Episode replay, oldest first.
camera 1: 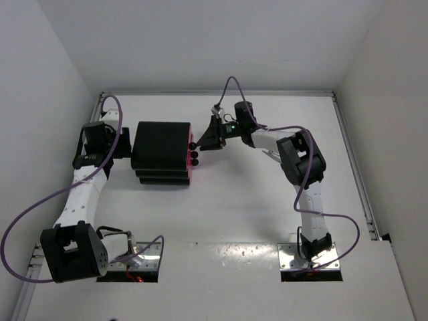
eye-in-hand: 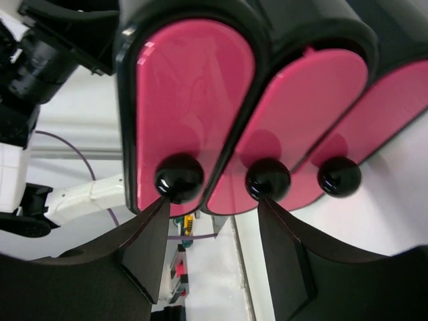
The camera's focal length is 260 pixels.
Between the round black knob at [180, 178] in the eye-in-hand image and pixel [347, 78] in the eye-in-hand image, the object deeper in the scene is the round black knob at [180, 178] in the eye-in-hand image.
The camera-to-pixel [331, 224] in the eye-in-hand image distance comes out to 24.8 centimeters.
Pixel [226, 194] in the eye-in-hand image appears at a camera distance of 21.2 centimeters.
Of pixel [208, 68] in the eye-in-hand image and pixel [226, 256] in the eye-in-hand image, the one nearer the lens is pixel [208, 68] in the eye-in-hand image.
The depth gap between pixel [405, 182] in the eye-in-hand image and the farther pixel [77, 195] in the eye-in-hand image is 33.6 centimeters.
